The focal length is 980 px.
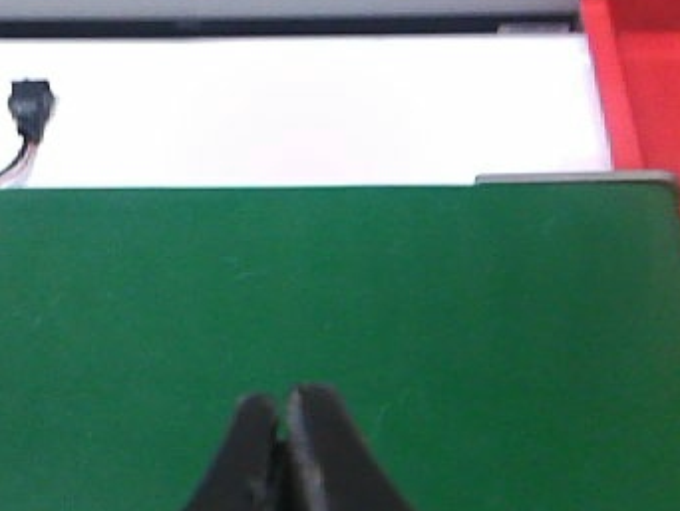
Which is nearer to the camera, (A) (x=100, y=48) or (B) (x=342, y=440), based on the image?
(B) (x=342, y=440)

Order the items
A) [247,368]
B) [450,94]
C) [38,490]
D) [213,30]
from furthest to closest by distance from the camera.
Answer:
[213,30] → [450,94] → [247,368] → [38,490]

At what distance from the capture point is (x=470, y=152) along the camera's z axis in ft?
1.62

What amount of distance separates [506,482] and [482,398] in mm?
30

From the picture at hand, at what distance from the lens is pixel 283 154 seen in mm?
497

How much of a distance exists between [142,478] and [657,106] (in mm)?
329

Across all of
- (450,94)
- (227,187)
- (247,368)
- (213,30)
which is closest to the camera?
(247,368)

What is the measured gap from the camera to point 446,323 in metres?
0.35

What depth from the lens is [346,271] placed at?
0.37 meters

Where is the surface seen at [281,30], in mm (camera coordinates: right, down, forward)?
(-34, -130, 559)

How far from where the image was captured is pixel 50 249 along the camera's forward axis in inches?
14.76

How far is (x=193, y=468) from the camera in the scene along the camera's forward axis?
0.32m

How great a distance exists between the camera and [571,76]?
0.53 m

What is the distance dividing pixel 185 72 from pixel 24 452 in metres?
0.27

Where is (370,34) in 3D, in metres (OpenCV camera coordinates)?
(0.018, -0.127, 0.559)

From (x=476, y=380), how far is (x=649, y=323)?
0.212 feet

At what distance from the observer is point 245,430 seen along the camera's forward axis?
10.2cm

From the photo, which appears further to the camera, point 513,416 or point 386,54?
point 386,54

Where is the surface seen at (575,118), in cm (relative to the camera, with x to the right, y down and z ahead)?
(12.0, -7.0, 50.7)

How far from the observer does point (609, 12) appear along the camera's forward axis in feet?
1.67

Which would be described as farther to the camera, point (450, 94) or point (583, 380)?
point (450, 94)

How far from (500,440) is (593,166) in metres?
0.20

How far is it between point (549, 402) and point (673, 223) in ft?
0.30
